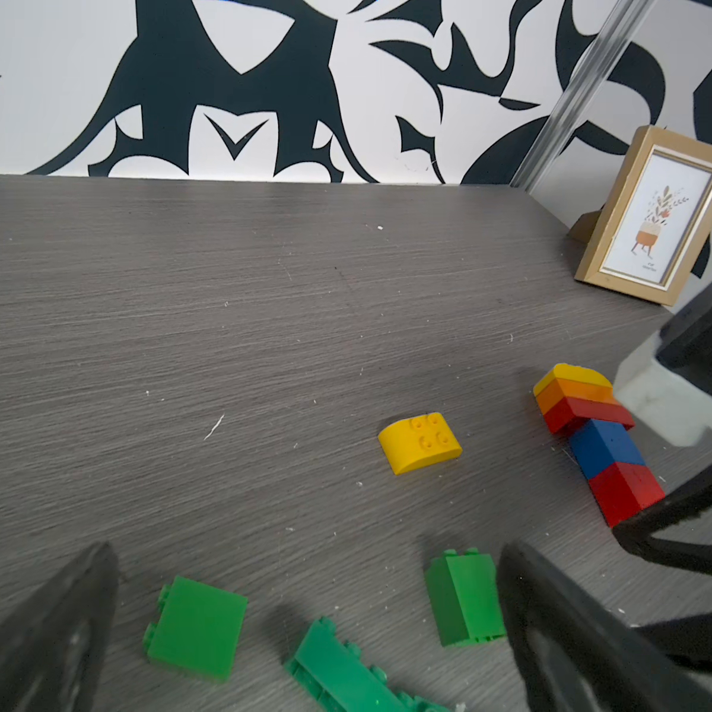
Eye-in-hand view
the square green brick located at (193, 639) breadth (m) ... 0.038
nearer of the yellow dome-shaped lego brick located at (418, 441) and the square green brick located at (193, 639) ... square green brick
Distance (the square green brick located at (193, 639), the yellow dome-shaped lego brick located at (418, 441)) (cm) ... 19.4
